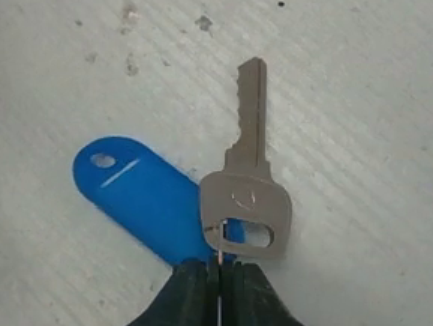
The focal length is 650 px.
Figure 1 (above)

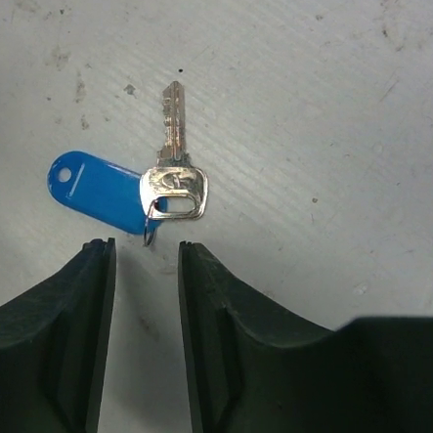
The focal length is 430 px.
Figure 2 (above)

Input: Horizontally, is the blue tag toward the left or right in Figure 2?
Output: left
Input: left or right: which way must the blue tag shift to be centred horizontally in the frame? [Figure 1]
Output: right
